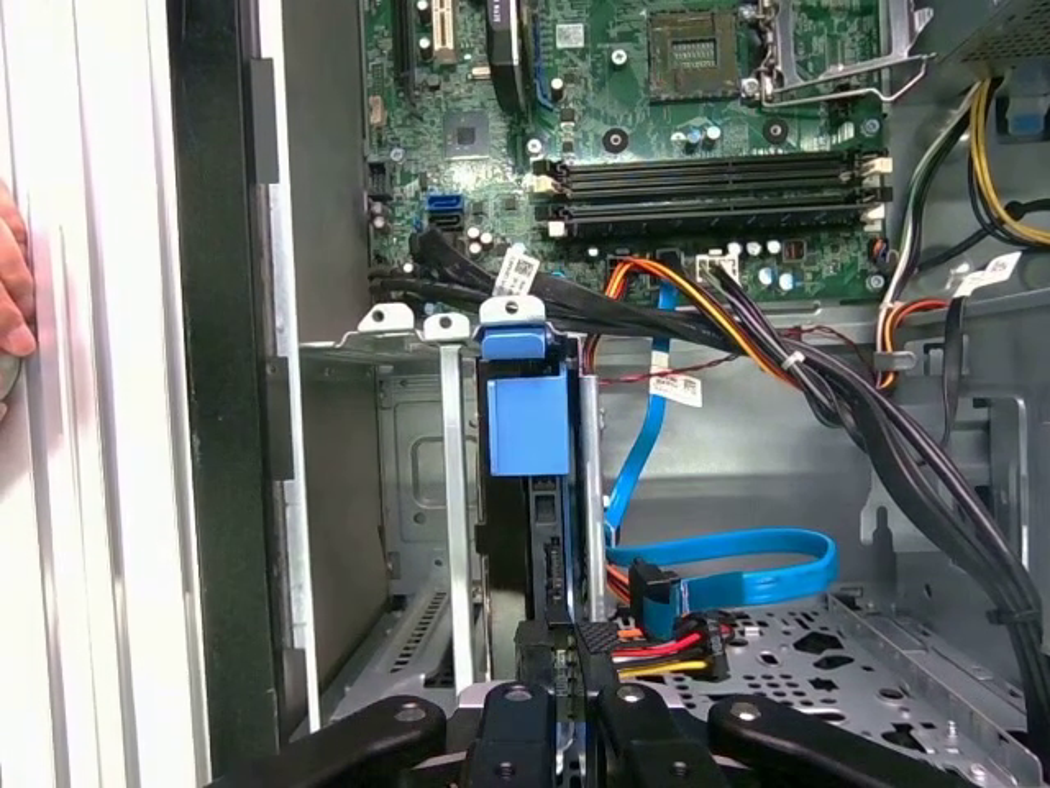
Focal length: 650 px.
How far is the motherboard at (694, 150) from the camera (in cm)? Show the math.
Physical size ≈ 24.1 cm
Edges: (369, 150), (883, 150)
Size in the image = 883 - 369 = 514 px
Depth = focal length * physical size / size in the image = 650 * 24.1 / 514 = 30.5 cm
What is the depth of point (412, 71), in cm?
30.9
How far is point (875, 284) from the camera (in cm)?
30.3
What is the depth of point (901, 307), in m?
0.284
